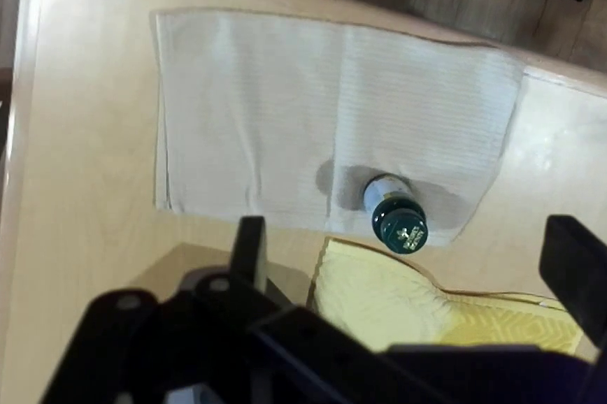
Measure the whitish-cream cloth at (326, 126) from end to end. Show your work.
True size ≈ 34.6 cm
Edges: (163, 107), (502, 148)
Size in the image = √((502 − 163)² + (148 − 107)²) = 341 px
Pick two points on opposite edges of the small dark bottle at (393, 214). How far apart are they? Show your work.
True size ≈ 4.7 cm
Edges: (372, 228), (417, 201)
Size in the image = √((417 − 372)² + (228 − 201)²) = 52 px
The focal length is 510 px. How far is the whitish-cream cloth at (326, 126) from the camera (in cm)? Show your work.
Distance = focal length × true size / size in the image = 510 × 34.6 / 341 = 51.7 cm
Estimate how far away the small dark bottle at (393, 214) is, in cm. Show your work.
Distance = focal length × true size / size in the image = 510 × 4.7 / 52 = 46.1 cm
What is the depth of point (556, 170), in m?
0.545
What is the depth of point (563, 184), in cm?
55.1
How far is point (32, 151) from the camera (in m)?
0.538
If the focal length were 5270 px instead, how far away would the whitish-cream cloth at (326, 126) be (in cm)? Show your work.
Distance = focal length × true size / size in the image = 5270 × 34.6 / 341 = 534.7 cm
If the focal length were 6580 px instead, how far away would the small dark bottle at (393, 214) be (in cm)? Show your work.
Distance = focal length × true size / size in the image = 6580 × 4.7 / 52 = 594.7 cm
